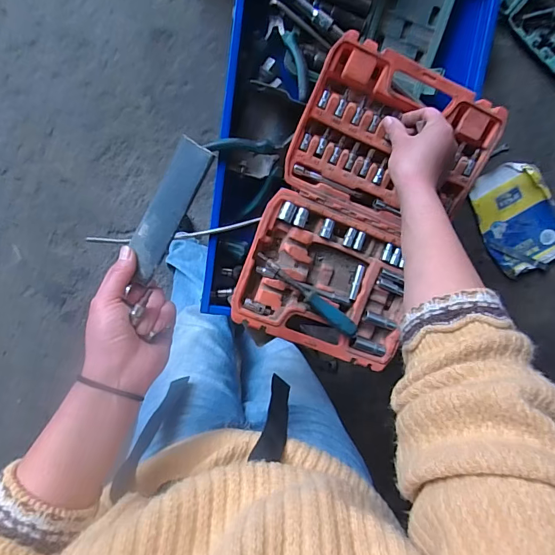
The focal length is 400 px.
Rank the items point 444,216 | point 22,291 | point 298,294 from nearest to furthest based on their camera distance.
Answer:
point 444,216, point 298,294, point 22,291

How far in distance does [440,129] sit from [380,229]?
0.151 m

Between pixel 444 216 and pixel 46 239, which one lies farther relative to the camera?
pixel 46 239

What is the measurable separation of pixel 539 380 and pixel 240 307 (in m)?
0.354

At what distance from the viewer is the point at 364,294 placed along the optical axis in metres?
0.564

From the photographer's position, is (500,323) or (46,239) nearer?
(500,323)

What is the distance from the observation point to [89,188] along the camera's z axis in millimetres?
1189

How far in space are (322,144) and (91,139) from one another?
0.922 metres

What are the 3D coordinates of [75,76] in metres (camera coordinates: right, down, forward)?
(-0.571, -0.568, 1.137)

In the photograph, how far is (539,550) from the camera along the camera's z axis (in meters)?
0.199

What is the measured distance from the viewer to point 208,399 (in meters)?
0.612

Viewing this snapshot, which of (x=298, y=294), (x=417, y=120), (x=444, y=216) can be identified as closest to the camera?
(x=444, y=216)

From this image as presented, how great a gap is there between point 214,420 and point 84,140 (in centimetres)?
99.1

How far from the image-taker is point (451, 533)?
228 millimetres

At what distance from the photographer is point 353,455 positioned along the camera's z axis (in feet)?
1.710

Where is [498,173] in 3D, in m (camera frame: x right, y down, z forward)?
(0.650, -0.305, 1.185)

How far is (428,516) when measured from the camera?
0.821ft

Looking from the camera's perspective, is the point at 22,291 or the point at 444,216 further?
the point at 22,291

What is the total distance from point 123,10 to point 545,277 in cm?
147.2

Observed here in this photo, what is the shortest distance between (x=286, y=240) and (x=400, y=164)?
7.07 inches

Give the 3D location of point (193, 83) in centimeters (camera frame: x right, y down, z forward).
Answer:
(-24.5, -56.1, 116.7)

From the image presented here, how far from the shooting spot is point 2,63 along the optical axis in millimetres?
1115

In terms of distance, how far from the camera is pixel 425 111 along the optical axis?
470 mm
